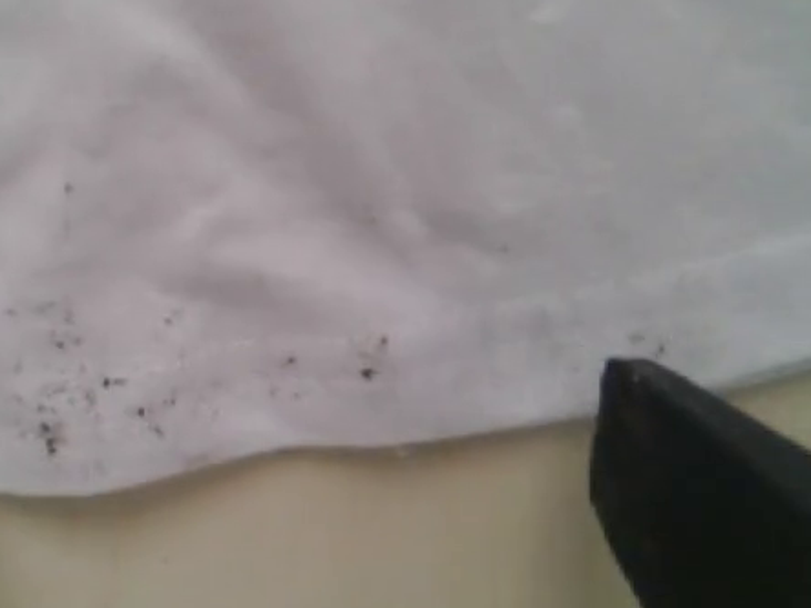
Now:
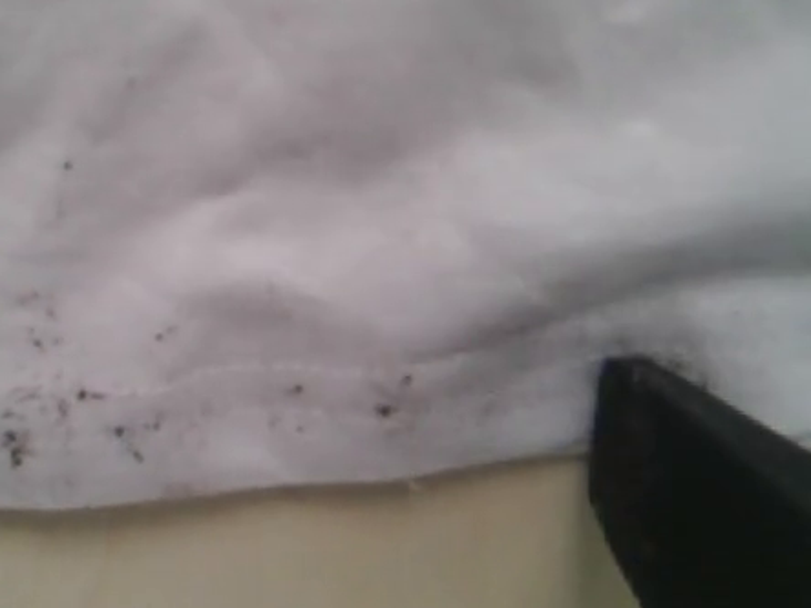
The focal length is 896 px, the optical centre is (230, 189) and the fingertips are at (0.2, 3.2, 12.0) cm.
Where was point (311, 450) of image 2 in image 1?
[308, 414]
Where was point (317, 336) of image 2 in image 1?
[303, 313]
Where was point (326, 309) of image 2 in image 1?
[309, 290]
